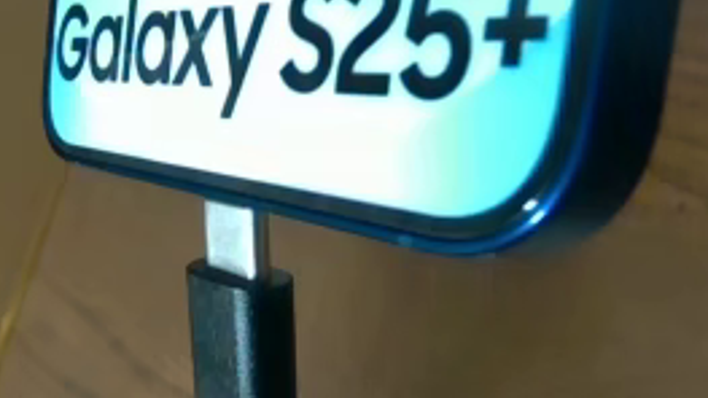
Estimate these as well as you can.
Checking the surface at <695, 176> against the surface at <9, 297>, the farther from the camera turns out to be the surface at <9, 297>.
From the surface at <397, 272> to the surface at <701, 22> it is 183 mm.
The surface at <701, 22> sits 378 mm from the camera.
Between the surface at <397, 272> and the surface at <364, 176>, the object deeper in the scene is the surface at <397, 272>.
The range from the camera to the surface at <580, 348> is 372 mm.
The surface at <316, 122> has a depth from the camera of 69 mm.
